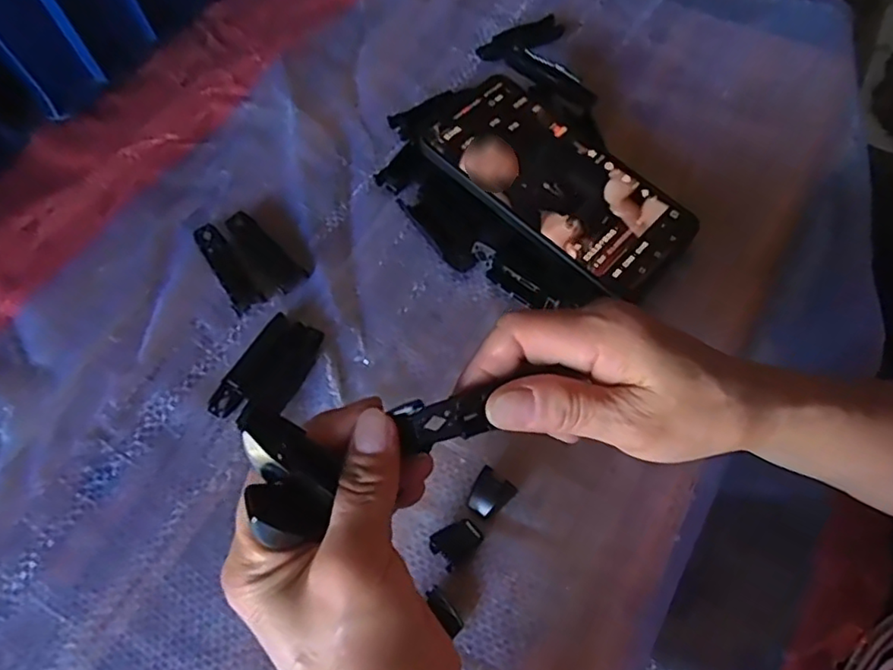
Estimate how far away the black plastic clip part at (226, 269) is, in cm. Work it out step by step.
Edges: (199, 226), (252, 307)
Real span ~ 5.6 cm
Span in the image = sqrt((252 - 199)**2 + (307 - 226)**2) = 97 px
Focal length ~ 600 px
Depth = focal length * real span / span in the image = 600 * 5.6 / 97 = 34.6 cm
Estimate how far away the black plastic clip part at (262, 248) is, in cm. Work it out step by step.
Edges: (236, 212), (293, 289)
Real span ~ 5.7 cm
Span in the image = sqrt((293 - 236)**2 + (289 - 212)**2) = 96 px
Depth = focal length * real span / span in the image = 600 * 5.7 / 96 = 35.6 cm
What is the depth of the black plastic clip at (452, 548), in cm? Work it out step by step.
Edges: (433, 554), (478, 526)
Real span ~ 2.6 cm
Span in the image = sqrt((478 - 433)**2 + (554 - 526)**2) = 53 px
Depth = focal length * real span / span in the image = 600 * 2.6 / 53 = 29.4 cm
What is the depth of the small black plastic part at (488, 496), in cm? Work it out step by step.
Edges: (505, 479), (477, 516)
Real span ~ 2.3 cm
Span in the image = sqrt((505 - 477)**2 + (516 - 479)**2) = 46 px
Depth = focal length * real span / span in the image = 600 * 2.3 / 46 = 30.0 cm
